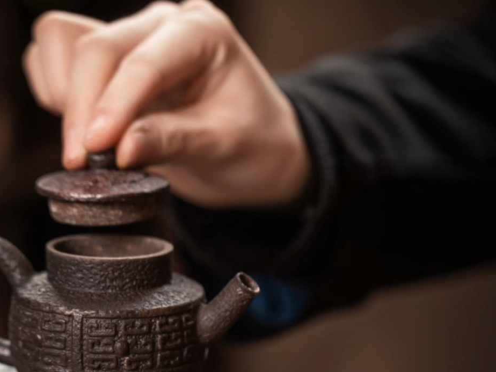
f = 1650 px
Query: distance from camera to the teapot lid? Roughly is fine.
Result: It's about 66 centimetres away.
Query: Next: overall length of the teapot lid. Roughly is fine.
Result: Roughly 5 centimetres.
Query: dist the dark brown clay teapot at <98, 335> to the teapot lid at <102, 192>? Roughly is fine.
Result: They're about 6 centimetres apart.
